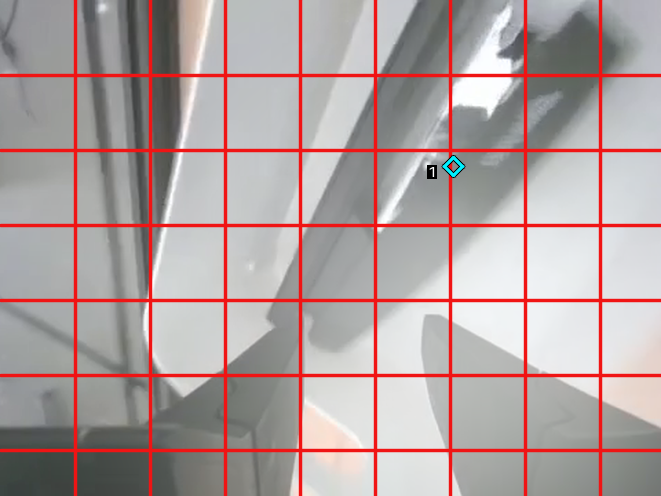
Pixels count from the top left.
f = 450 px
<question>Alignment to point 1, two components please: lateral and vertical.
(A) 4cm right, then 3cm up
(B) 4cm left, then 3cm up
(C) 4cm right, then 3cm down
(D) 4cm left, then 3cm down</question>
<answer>(A) 4cm right, then 3cm up</answer>
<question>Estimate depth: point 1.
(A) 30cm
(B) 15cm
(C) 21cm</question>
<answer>(B) 15cm</answer>
